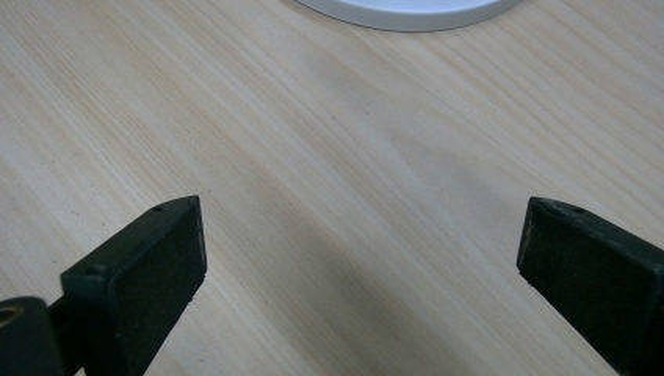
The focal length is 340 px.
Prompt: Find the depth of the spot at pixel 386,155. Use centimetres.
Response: Estimated at 15.8 centimetres.

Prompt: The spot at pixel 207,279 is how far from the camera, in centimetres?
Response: About 14.1 centimetres from the camera.

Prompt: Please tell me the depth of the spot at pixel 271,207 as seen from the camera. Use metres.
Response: 0.150 metres, roughly.

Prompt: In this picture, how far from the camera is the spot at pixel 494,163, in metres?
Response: Roughly 0.160 metres from the viewpoint.

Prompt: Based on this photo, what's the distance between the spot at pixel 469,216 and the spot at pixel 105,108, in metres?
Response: Best guess: 0.175 metres.

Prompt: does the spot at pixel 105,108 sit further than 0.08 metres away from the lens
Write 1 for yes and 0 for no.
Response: 1

